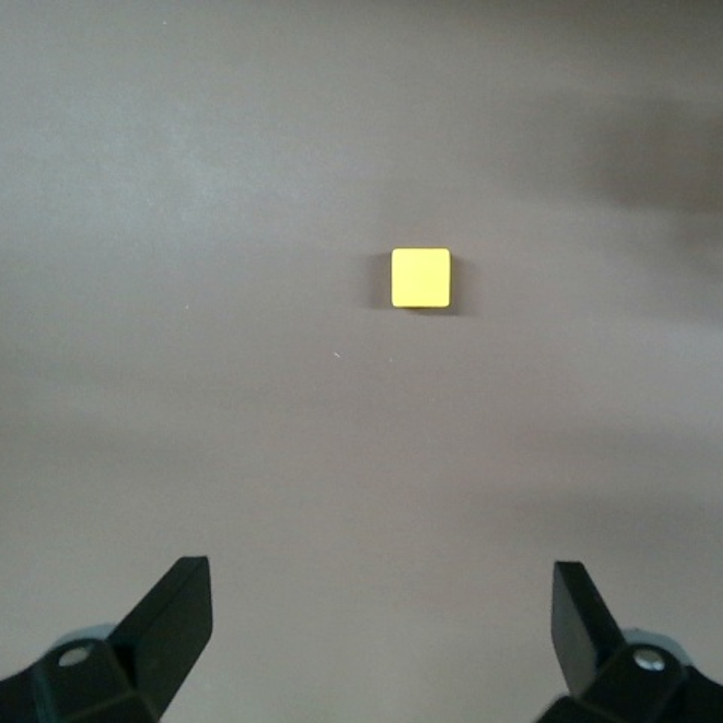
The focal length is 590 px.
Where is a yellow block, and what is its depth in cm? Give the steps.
Location: (419, 270)
Edges: (392, 278), (449, 278)
Size in the image = 449 − 392 = 57 px
Physical size ≈ 5.0 cm
Distance from the camera = focal length × physical size ÷ size in the image = 590 × 5.0 ÷ 57 = 51.8 cm
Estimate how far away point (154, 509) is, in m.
0.586
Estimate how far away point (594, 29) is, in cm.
52.0
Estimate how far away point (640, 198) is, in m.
0.540
